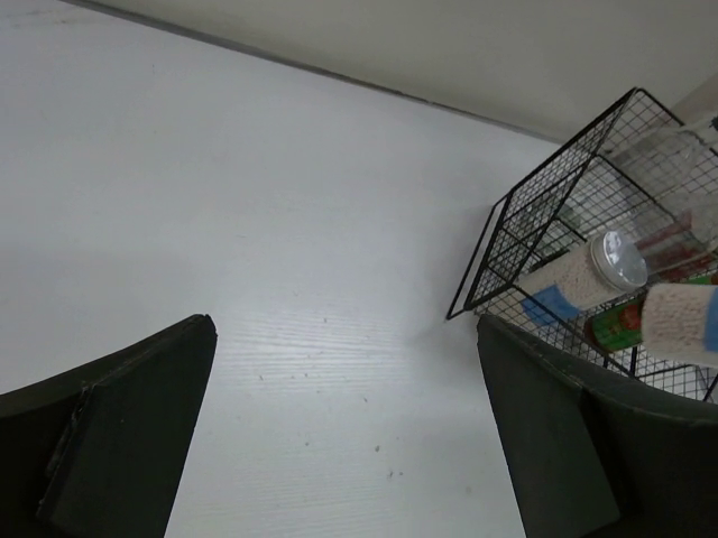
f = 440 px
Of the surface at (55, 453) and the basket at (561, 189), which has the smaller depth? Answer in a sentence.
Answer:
The surface at (55, 453) is closer.
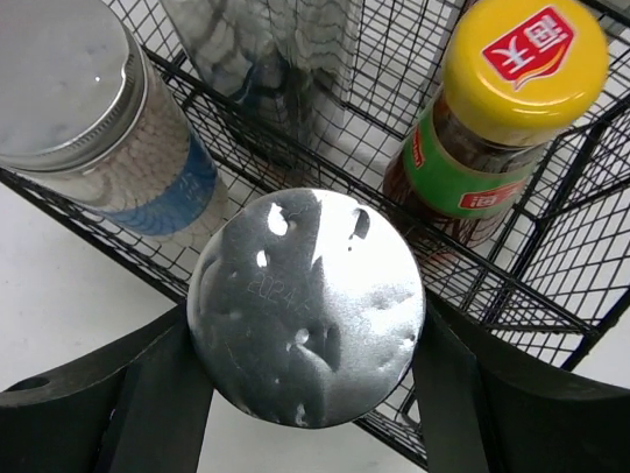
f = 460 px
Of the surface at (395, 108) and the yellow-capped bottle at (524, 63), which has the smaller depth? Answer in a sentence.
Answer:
The yellow-capped bottle at (524, 63) is closer.
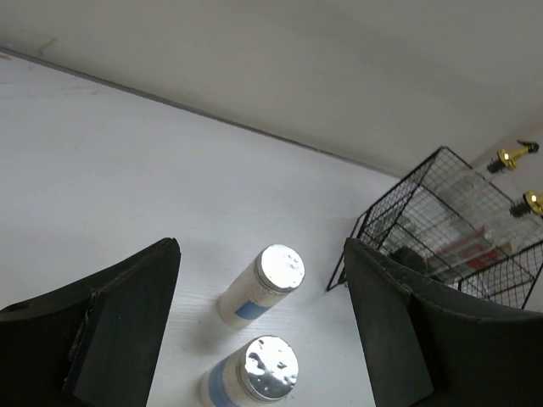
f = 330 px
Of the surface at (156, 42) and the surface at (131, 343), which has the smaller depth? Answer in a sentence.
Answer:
The surface at (131, 343) is closer.
